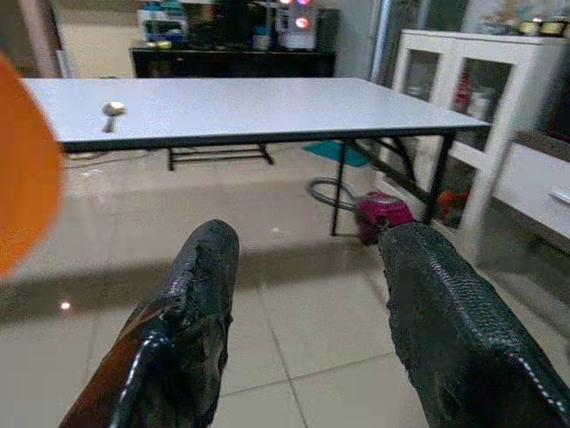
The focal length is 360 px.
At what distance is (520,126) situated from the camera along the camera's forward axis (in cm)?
112.6

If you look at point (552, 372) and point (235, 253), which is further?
point (235, 253)

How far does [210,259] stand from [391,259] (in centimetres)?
4.4

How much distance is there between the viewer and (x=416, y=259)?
77mm

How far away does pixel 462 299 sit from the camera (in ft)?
0.208

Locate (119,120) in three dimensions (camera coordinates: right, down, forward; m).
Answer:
(-0.320, -0.173, 0.711)

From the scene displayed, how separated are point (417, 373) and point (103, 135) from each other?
2.227 ft

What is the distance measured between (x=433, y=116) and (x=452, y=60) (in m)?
0.611

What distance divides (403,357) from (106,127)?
0.719m

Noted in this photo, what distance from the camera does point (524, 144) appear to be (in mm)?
1119

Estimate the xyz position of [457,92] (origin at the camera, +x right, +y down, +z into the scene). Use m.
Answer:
(0.635, -0.427, 1.324)

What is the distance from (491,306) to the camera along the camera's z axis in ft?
0.203

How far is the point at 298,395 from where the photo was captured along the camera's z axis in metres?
0.914

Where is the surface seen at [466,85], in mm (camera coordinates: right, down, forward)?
(661, -449, 1312)

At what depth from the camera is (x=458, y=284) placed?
0.066m

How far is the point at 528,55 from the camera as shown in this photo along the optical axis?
3.438 feet

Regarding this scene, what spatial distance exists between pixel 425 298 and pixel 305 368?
0.994 metres

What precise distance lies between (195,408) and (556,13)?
1.621m

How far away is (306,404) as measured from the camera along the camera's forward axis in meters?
0.898
